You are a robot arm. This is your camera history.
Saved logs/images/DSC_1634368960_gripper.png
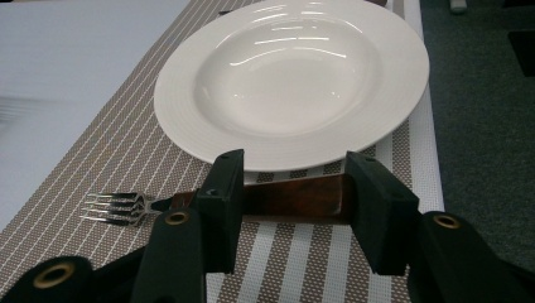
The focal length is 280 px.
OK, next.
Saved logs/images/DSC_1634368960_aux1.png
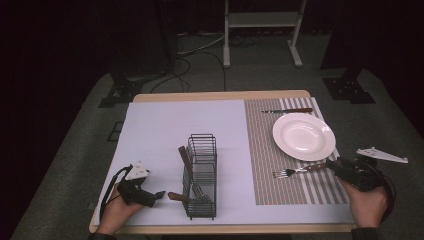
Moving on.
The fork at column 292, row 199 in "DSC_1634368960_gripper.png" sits 96 millimetres from the camera.
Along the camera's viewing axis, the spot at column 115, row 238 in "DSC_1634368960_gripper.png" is 191 millimetres out.
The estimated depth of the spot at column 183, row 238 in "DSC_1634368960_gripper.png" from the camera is 62 millimetres.
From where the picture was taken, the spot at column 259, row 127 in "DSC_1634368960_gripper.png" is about 223 millimetres away.
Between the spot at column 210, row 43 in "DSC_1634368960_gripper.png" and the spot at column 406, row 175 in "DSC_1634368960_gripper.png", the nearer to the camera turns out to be the spot at column 406, row 175 in "DSC_1634368960_gripper.png".
